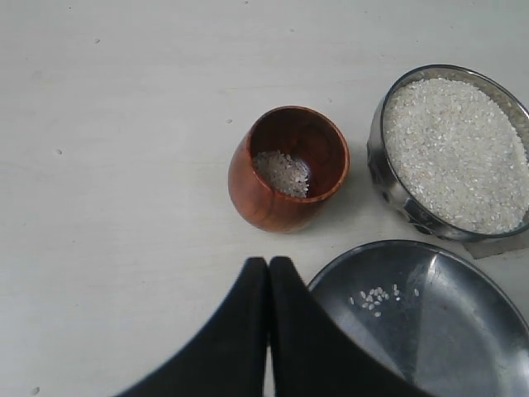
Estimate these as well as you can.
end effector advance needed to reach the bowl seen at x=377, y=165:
0.173 m
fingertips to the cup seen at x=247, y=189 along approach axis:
0.128 m
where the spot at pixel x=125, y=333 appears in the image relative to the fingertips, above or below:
Below
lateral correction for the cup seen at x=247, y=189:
Left
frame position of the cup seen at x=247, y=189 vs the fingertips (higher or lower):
Higher
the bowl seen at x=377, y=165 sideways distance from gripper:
Right: 0.079 m
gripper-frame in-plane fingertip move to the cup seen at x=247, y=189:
Left: 0.011 m; down: 0.020 m
